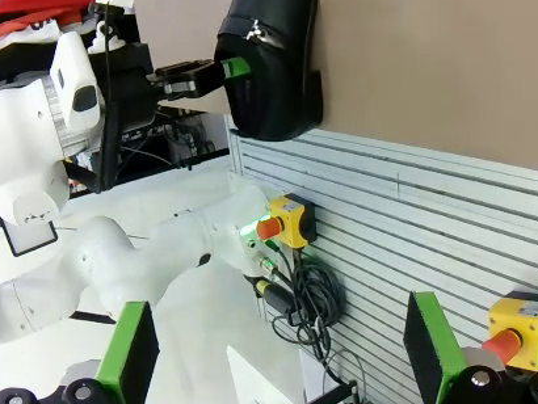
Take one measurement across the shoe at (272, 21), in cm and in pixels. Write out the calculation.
Actual size ≈ 10.2 cm
Edge pixels: (221, 24), (313, 20)
Size in the image = √((313 - 221)² + (24 - 20)²) = 92 px
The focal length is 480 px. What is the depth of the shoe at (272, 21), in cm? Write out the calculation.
Distance = focal length × actual size / size in the image = 480 × 10.2 / 92 = 53.2 cm
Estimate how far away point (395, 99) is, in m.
0.449
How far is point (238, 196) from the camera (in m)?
1.001
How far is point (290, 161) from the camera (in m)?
0.900
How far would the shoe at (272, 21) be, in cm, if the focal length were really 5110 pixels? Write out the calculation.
Distance = focal length × actual size / size in the image = 5110 × 10.2 / 92 = 566.5 cm
